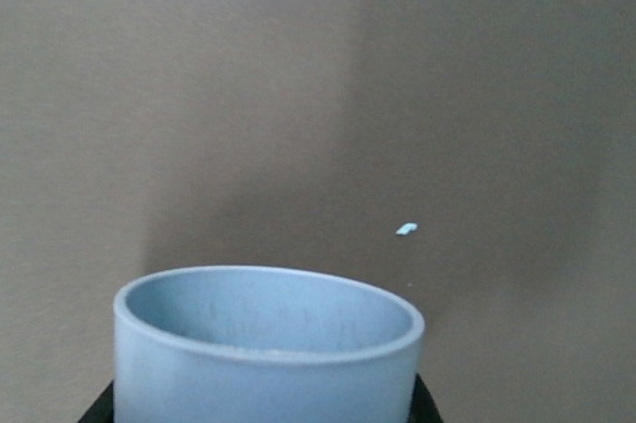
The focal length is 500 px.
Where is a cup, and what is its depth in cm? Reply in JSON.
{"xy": [265, 378], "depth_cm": 9.8}
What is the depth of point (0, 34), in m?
0.168
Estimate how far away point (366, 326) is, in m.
0.170
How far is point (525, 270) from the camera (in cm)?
18.9
